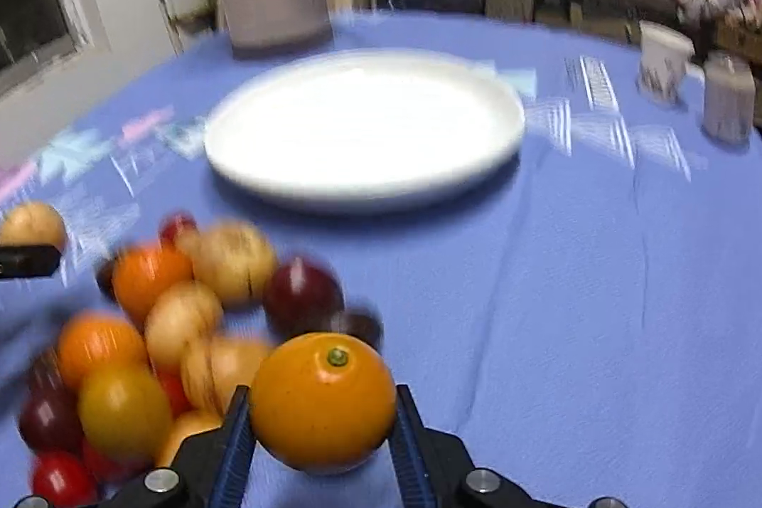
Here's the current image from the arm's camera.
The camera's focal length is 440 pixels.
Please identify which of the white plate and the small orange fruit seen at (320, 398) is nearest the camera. small orange fruit
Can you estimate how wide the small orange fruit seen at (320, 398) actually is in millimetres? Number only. 35
